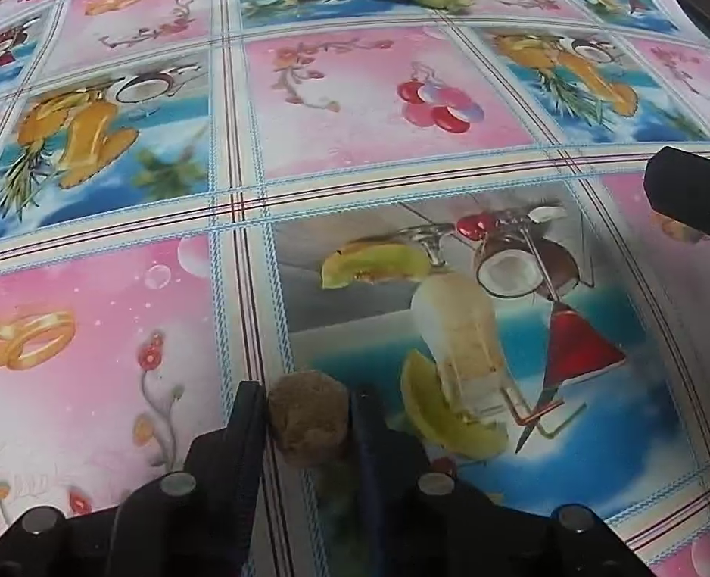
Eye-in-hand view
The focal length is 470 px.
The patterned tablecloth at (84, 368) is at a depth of 5.2 inches.
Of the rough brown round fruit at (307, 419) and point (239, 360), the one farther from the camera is point (239, 360).
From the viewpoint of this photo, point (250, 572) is 4.0 inches away.
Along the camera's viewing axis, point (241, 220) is 6.5 inches out.
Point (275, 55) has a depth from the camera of 9.2 inches.
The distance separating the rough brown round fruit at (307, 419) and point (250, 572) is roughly 1.8 inches.
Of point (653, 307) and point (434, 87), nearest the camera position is point (653, 307).
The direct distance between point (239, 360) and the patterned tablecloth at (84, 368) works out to 2.1 inches.
